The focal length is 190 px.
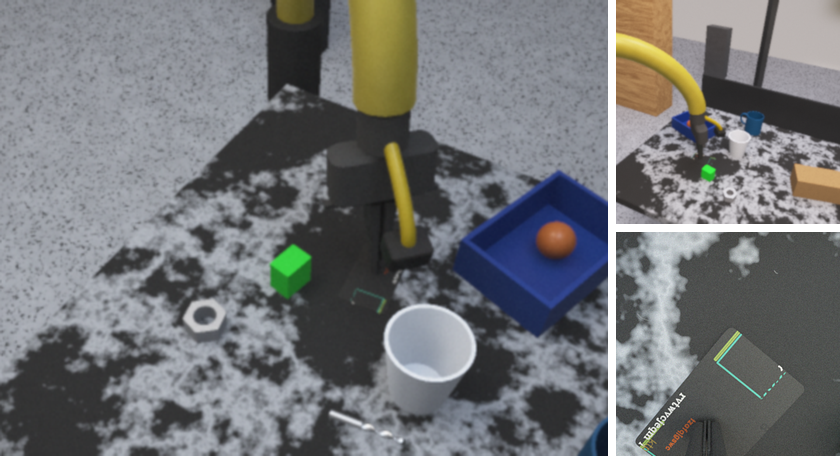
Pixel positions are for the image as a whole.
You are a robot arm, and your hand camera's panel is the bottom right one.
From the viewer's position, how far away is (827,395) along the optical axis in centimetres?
10.9

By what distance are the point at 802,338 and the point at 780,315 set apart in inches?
0.68

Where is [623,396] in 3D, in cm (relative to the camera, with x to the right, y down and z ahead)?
(-5.8, 2.9, 10.1)

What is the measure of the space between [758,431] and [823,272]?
91mm

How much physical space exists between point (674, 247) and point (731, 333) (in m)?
0.051

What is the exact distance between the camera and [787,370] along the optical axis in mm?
105

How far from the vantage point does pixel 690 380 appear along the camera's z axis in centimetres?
10.2

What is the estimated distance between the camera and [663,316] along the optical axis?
0.097 meters

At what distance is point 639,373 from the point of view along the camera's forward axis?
0.328 ft

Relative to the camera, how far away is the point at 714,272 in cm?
9.5

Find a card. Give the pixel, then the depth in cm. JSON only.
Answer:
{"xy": [724, 398], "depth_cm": 10.4}

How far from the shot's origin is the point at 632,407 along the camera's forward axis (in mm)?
103

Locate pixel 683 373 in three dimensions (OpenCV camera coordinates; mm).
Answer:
(-24, 16, 102)

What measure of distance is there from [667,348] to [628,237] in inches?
2.29

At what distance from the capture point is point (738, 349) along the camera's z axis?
101 mm
